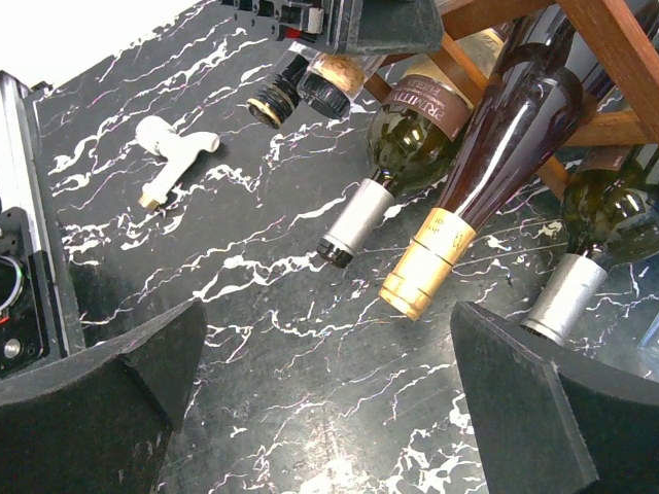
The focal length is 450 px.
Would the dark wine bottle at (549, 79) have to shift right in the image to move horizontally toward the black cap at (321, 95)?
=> no
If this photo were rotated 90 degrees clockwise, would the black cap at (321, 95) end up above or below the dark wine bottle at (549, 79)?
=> above
